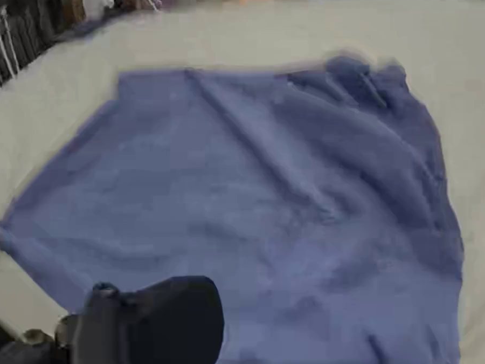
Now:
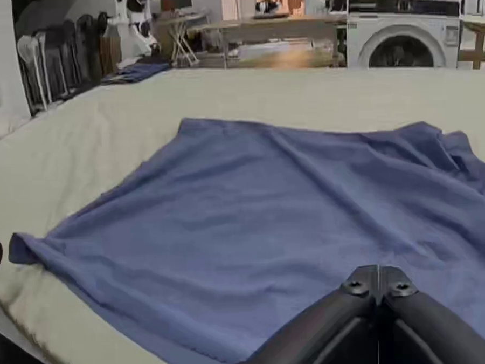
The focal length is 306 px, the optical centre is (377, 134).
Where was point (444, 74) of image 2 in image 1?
[400, 1]
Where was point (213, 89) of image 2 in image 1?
[158, 35]
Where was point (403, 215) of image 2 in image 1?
[314, 163]
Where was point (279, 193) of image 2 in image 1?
[196, 144]
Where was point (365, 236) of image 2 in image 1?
[272, 188]
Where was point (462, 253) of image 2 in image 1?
[371, 209]
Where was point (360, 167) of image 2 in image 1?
[278, 109]
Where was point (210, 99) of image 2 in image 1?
[152, 46]
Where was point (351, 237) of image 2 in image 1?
[257, 189]
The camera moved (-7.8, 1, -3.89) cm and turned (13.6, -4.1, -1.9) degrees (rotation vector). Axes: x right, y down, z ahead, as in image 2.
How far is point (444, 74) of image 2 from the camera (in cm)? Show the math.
In image 1: (400, 1)
Lens distortion: too large to triangulate
Depth ≈ 107.9 cm
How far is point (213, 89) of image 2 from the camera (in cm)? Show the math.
In image 1: (158, 35)
Lens distortion: too large to triangulate
Depth ≈ 86.9 cm
